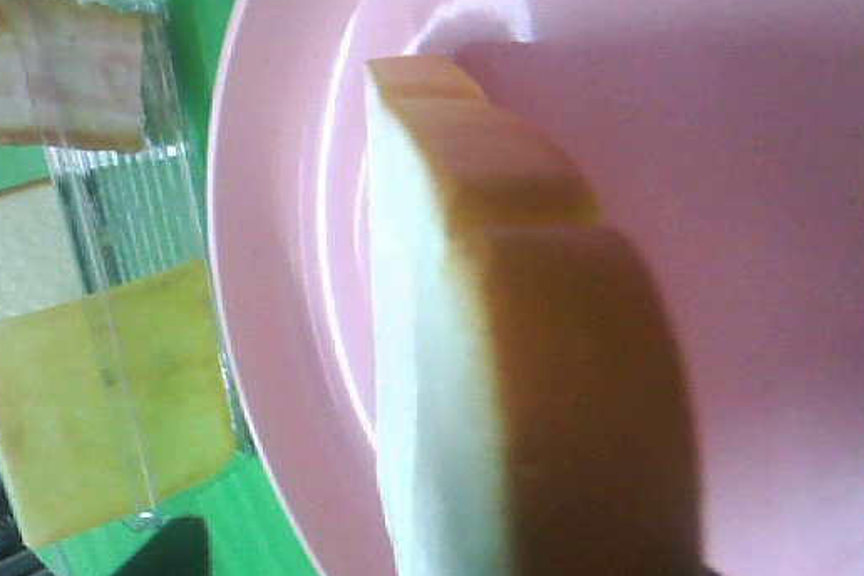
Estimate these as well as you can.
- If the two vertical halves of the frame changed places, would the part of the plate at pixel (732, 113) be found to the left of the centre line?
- Yes.
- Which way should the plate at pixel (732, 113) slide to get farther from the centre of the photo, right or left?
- Right.
